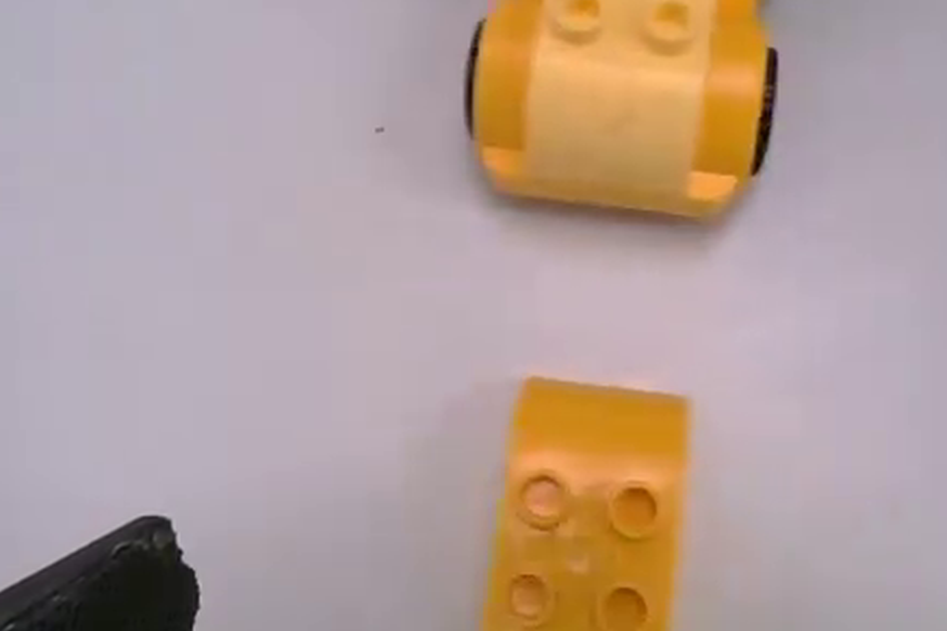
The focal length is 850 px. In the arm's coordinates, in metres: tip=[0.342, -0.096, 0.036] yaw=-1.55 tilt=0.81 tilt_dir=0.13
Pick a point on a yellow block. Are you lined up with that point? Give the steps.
Yellow block: pixel (581, 586)
Where the gripper would land if lowered straight down: (629, 571)
Error right in the picture ≈ -0.008 m
Error up in the picture ≈ -0.002 m
Picture right, in the arm's axes = (cos(yaw), sin(yaw)) = (cos(-1.55), sin(-1.55)) = (0.021, -1.000)
Picture up, in the arm's axes = (-sin(yaw), cos(yaw)) = (1.000, 0.021)
Move = error right * picture right + error up * picture up = -0.008 * (0.021, -1.000) + (-0.002) * (1.000, 0.021) = (-0.002, 0.008) m
Target = tip + move = (0.342, -0.096) + (-0.002, 0.008) = (0.340, -0.088) m
Length of the move = sqrt((-0.002)^2 + 0.008^2) = 0.008 m
Lined up (within 0.02 m)? 0.008 < 0.02, so yes
